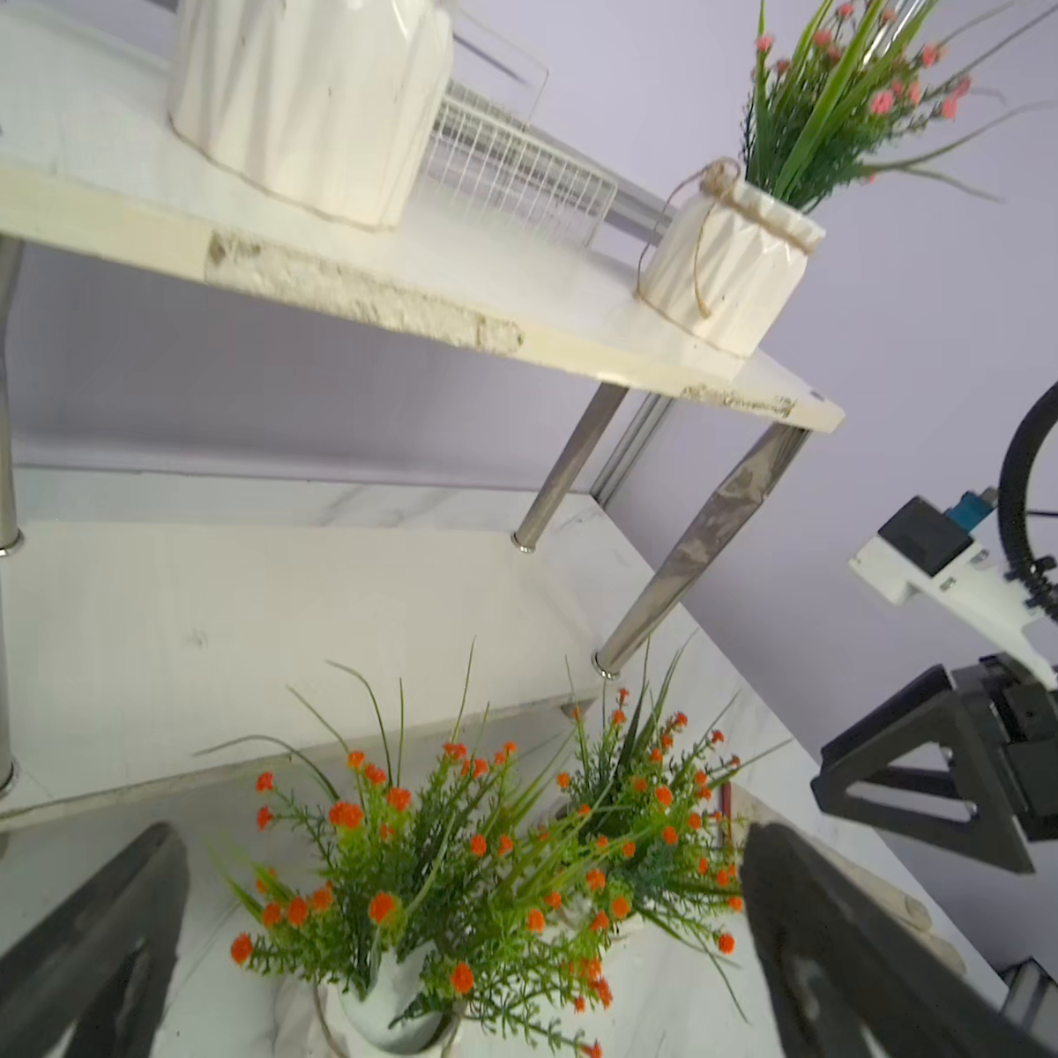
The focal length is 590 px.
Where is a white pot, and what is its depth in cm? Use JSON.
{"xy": [305, 97], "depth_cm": 18.8}
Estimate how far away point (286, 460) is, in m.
0.69
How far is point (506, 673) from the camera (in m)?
0.50
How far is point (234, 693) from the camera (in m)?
0.38
